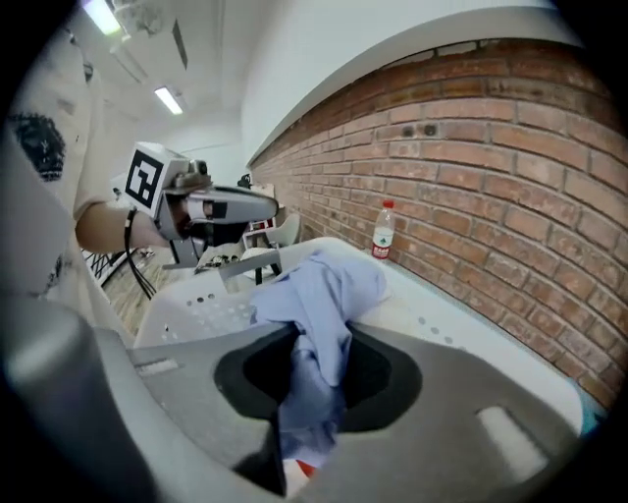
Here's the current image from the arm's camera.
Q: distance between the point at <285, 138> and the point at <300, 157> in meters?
The distance is about 0.384 metres.
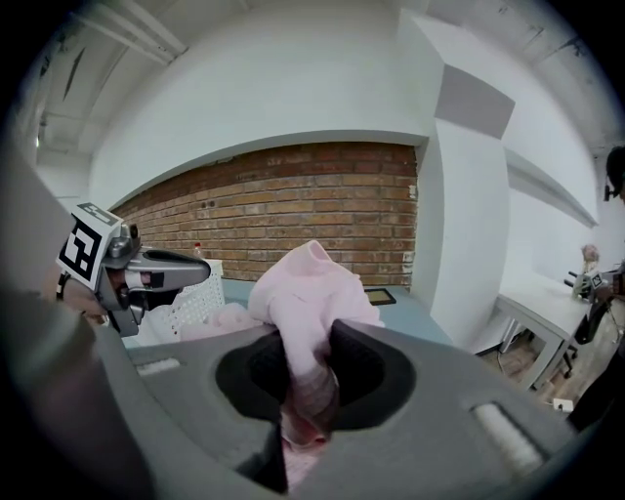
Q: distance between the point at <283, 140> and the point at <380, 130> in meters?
The distance is about 0.386 metres.
